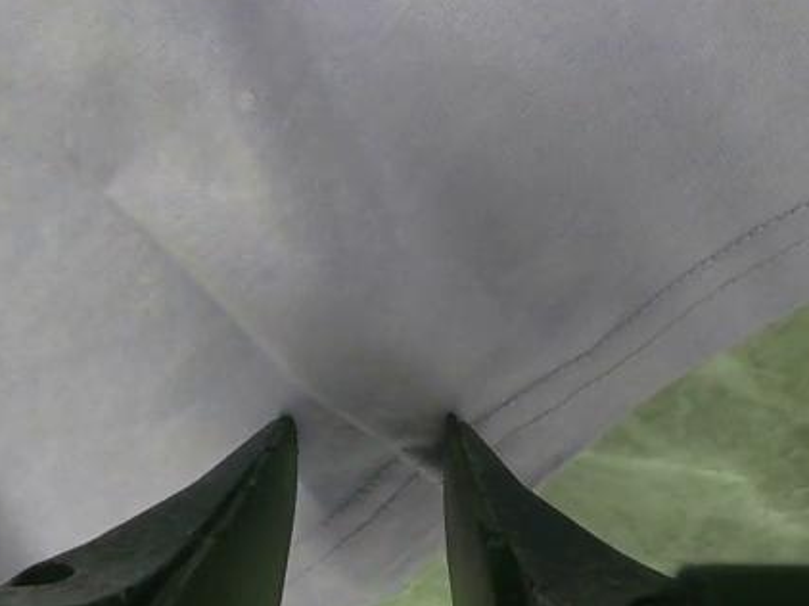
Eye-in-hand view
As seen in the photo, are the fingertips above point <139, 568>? yes
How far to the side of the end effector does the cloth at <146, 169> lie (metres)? left by 0.034
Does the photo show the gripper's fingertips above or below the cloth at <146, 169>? below
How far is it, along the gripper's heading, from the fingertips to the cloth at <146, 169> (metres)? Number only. 0.015
